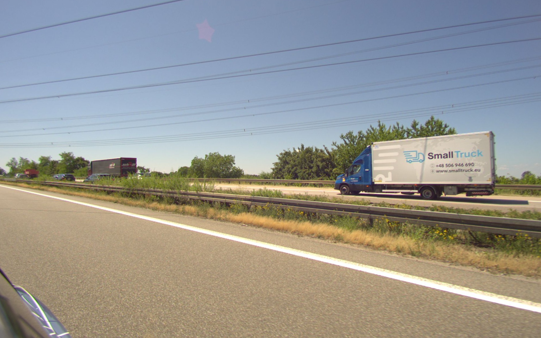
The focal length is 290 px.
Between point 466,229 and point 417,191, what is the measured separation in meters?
11.5

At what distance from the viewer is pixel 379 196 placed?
60.6 ft

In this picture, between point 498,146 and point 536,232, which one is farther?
point 498,146

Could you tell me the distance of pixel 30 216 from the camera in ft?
31.4

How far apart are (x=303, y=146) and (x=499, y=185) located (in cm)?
2269

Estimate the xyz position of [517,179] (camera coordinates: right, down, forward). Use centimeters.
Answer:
(1155, 49, 1354)

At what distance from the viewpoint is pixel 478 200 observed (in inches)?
621

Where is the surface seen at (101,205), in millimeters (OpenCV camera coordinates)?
(-7923, 1654, 13261)

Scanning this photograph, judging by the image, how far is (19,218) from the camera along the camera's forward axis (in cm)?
914

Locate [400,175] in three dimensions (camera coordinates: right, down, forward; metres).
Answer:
(7.73, 0.38, 17.09)

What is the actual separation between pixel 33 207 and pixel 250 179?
28.3m

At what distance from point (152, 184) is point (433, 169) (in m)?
14.9

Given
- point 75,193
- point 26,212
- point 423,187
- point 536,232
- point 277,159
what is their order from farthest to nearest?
point 277,159 > point 75,193 > point 423,187 > point 26,212 > point 536,232

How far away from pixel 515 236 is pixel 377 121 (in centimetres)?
2974

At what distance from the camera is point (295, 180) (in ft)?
114

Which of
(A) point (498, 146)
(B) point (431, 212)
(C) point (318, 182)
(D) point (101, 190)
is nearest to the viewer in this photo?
(B) point (431, 212)

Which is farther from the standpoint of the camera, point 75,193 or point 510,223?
point 75,193

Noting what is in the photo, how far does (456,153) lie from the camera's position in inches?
597

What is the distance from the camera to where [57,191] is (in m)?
23.4

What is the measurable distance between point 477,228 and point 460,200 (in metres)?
12.4

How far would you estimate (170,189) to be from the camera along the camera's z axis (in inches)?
508

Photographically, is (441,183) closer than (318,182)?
Yes

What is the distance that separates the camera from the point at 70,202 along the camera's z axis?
573 inches
